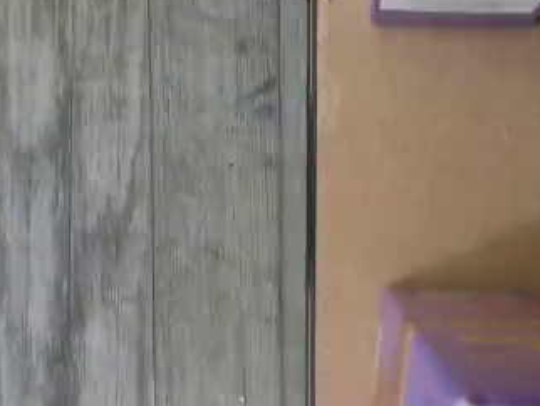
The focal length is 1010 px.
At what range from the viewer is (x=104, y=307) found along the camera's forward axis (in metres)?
0.374

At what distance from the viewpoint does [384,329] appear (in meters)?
0.262

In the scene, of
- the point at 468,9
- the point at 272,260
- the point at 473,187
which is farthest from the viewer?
the point at 272,260

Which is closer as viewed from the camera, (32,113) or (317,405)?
(317,405)

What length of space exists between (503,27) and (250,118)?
10.9cm

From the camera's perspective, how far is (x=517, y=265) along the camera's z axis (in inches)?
11.57

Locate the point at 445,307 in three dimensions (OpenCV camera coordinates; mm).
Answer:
(39, 23, 223)

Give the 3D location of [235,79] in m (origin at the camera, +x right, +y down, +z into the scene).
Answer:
(-0.012, -0.044, 0.372)

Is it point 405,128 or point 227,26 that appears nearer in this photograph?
point 405,128

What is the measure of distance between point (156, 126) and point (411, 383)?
23.1cm

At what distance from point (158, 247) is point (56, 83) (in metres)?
0.069

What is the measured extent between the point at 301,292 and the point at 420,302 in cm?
13.3

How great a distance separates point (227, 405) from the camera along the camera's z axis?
370 millimetres

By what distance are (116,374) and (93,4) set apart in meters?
0.134

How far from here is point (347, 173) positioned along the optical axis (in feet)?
0.983

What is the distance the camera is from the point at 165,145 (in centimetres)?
37.3

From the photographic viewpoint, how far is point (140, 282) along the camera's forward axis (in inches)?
14.68

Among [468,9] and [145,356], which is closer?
[468,9]

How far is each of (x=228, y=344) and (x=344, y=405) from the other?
0.082 metres

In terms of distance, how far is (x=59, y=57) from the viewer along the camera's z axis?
0.376m

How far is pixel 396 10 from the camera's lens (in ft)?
0.916

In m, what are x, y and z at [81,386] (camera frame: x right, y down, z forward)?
(-0.069, 0.068, 0.373)

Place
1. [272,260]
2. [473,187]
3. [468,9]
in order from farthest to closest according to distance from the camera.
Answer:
[272,260] > [473,187] > [468,9]
